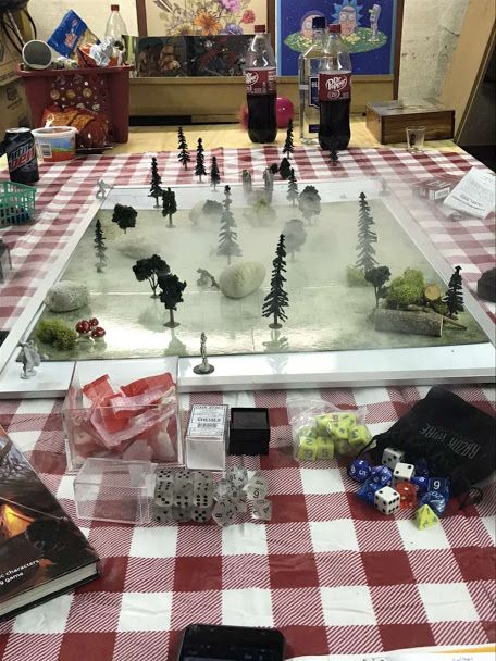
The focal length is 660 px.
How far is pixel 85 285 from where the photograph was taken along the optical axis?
1.20 meters

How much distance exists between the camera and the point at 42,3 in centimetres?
292

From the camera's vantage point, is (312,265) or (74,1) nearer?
(312,265)

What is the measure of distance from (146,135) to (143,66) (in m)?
0.26

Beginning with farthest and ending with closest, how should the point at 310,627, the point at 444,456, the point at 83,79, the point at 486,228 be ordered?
1. the point at 83,79
2. the point at 486,228
3. the point at 444,456
4. the point at 310,627

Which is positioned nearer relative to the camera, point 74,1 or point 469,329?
point 469,329

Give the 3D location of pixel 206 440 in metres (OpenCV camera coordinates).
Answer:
(-0.05, 0.13, 0.77)

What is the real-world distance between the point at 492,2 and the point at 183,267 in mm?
1887

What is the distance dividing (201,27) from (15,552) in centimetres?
238

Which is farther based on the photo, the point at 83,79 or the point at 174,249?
the point at 83,79

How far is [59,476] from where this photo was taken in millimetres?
778

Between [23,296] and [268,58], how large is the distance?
4.49 feet

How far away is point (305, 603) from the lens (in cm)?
62

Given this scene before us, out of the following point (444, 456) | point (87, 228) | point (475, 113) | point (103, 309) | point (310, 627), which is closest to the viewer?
point (310, 627)

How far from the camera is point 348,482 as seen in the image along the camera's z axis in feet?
2.48

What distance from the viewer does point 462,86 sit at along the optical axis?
2506 millimetres

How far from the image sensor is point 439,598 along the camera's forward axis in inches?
24.3

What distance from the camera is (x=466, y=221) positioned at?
3.35ft

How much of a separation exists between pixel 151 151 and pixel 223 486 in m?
1.64

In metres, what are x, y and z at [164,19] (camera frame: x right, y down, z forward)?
(-0.32, -1.21, 2.58)

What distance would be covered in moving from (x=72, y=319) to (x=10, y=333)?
0.33 feet

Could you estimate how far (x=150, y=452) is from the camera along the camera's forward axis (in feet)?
2.58

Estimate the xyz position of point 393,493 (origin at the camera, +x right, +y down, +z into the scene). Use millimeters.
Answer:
(154, 173, 707)
